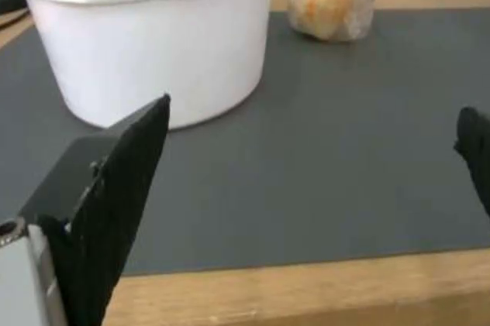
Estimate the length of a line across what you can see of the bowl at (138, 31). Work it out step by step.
Real span ≈ 18.1 cm
Edge pixels: (38, 31), (267, 31)
Apparent span = 267 − 38 = 229 px
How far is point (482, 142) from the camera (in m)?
0.119
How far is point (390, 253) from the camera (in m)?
0.217
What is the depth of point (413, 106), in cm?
34.2
